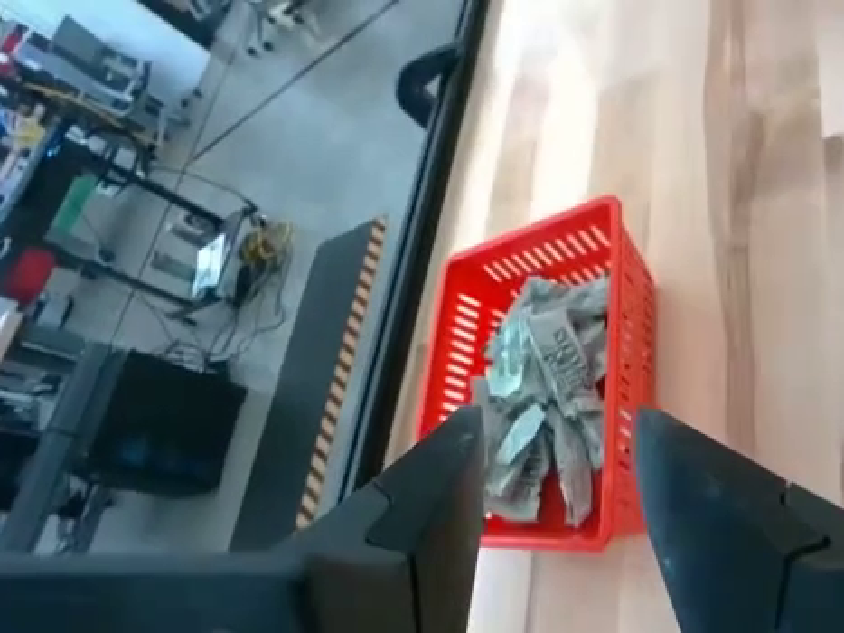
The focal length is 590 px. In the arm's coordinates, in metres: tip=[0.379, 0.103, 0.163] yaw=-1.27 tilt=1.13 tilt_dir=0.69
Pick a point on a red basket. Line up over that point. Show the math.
Red basket: at (577, 246)
Spot straight below the gripper: (808, 585)
Offset right in the picture ≈ -0.051 m
Offset up in the picture ≈ 0.157 m
Picture right, in the arm's axes = (cos(yaw), sin(yaw)) = (cos(-1.27), sin(-1.27)) = (0.296, -0.955)
Picture up, in the arm's axes = (-sin(yaw), cos(yaw)) = (0.955, 0.296)
Move = offset right · picture right + offset up · picture up = -0.051 · (0.296, -0.955) + 0.157 · (0.955, 0.296) = (0.135, 0.095) m
New position = tip + move = (0.379, 0.103) + (0.135, 0.095) = (0.514, 0.198) m
Distance to move = √(0.135² + 0.095²) = 0.165 m
Lined up before moving (within 0.02 m)? 0.165 ≥ 0.02, so no
